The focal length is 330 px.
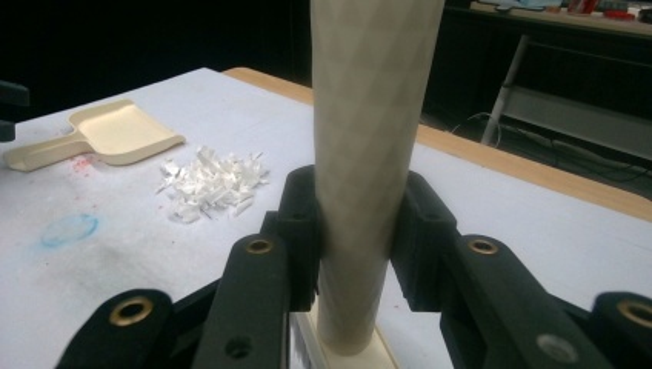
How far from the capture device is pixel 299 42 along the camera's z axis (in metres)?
1.53

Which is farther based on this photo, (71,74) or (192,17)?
(192,17)

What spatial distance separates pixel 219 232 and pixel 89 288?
0.12m

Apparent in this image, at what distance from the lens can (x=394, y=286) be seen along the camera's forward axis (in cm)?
29.4

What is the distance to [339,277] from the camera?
0.10m

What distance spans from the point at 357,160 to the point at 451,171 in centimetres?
39.5

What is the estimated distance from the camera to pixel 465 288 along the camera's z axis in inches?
2.58

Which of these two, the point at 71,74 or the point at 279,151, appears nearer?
the point at 279,151

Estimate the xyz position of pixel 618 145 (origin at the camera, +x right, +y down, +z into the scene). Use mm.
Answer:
(1205, -165, 1356)

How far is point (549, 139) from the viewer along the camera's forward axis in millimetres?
1734

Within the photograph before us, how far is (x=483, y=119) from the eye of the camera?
164.1 cm

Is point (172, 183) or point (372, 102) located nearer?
point (372, 102)

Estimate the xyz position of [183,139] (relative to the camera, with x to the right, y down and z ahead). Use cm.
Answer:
(-19.5, -6.4, 46.2)

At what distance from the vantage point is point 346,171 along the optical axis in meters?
0.08

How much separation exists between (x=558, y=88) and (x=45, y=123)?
1684 millimetres

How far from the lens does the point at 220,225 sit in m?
0.35

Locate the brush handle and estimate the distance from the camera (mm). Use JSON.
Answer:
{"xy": [369, 154], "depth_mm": 74}

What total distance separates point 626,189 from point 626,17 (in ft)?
3.14
